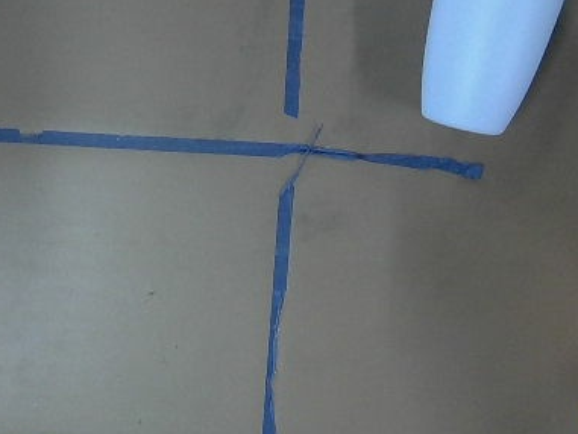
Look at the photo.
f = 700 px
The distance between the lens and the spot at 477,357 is 52.0 centimetres.
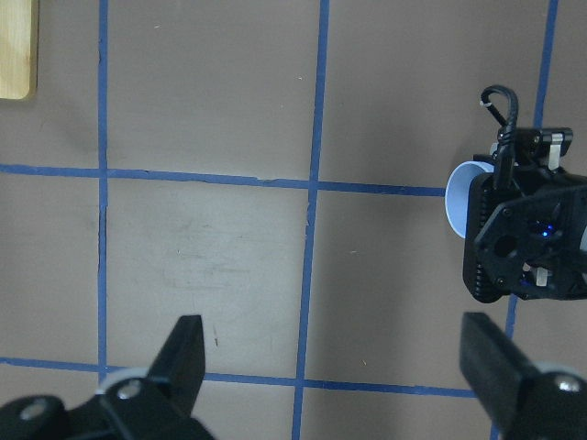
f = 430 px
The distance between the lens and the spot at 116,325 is 50.8 centimetres.
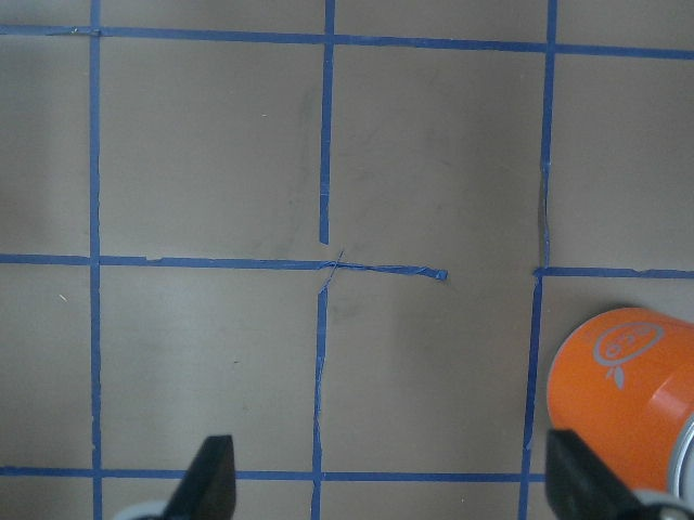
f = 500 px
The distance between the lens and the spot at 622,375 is 43.8 centimetres.
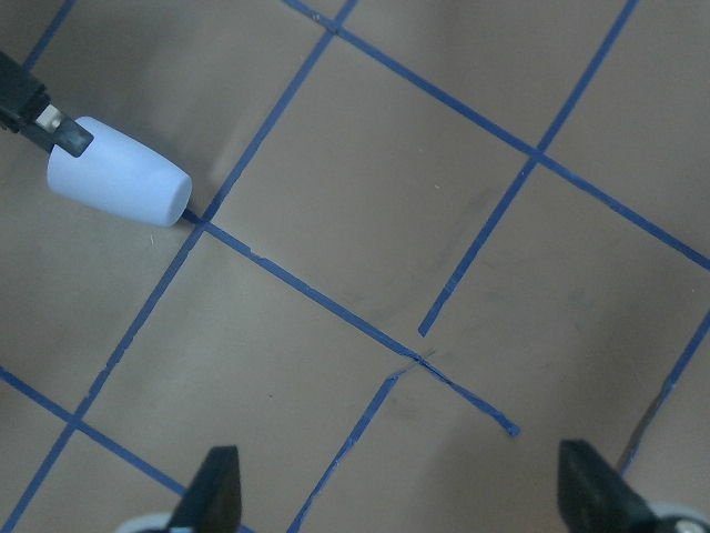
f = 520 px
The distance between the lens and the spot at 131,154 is 46.1 centimetres.
